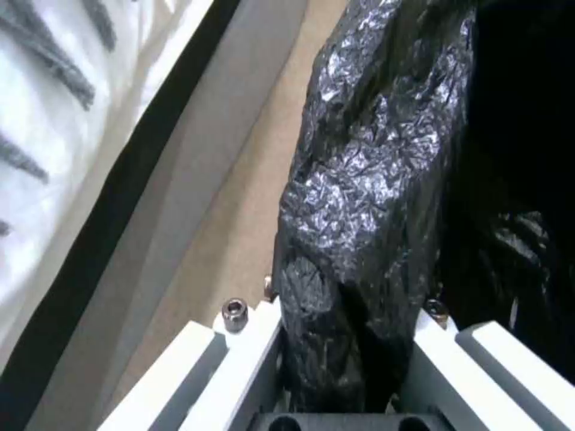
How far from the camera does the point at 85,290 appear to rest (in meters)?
0.380

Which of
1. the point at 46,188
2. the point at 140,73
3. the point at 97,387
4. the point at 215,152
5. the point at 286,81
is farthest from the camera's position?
the point at 286,81

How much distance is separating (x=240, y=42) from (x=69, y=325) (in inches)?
19.66

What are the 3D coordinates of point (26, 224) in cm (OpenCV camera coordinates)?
(-23.1, 0.4, 25.4)

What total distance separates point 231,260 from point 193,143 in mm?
185

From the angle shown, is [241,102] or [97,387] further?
[241,102]

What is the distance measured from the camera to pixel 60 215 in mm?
283

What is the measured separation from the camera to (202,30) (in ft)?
1.673

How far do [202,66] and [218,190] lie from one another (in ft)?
0.681

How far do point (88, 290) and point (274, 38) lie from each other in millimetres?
594

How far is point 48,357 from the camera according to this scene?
1.127ft

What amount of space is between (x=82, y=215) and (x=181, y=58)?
0.786ft

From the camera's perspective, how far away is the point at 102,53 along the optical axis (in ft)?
0.999

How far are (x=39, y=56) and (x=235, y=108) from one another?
1.381 ft

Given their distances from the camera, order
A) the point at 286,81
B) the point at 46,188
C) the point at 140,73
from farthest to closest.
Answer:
1. the point at 286,81
2. the point at 140,73
3. the point at 46,188

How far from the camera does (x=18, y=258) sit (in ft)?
0.823

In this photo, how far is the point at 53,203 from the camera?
273 millimetres

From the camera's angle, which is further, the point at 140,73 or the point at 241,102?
the point at 241,102

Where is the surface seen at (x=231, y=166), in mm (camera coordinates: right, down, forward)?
(-136, -93, 683)

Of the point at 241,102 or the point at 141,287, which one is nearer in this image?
the point at 141,287

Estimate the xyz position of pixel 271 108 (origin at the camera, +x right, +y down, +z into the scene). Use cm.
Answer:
(-4.8, -21.0, 74.2)

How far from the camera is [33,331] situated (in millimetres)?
326

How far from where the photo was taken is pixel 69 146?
282 mm
